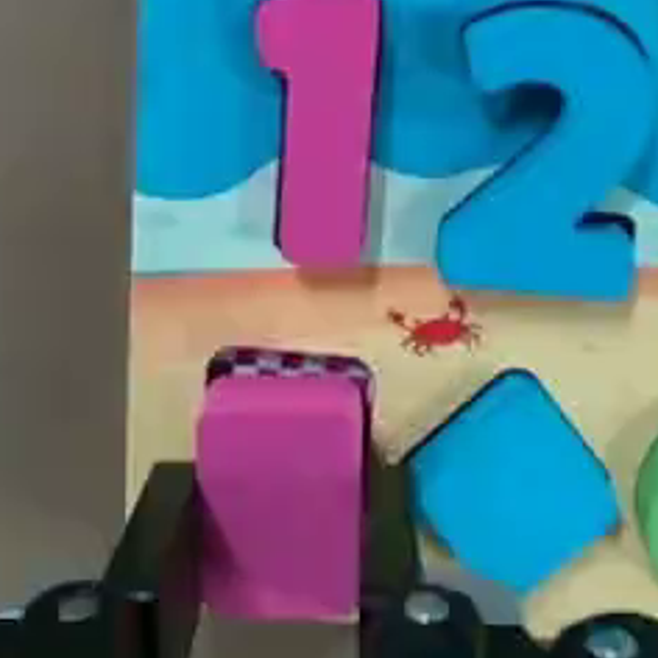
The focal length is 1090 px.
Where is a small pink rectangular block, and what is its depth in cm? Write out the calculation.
Location: (277, 441)
Edges: (281, 377), (281, 617)
Span in the image = 617 - 377 = 240 px
Real span: about 3.4 cm
Depth = focal length * real span / span in the image = 1090 * 3.4 / 240 = 15.4 cm
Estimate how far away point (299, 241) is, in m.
0.140
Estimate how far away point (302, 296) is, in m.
0.148
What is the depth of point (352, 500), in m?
0.144
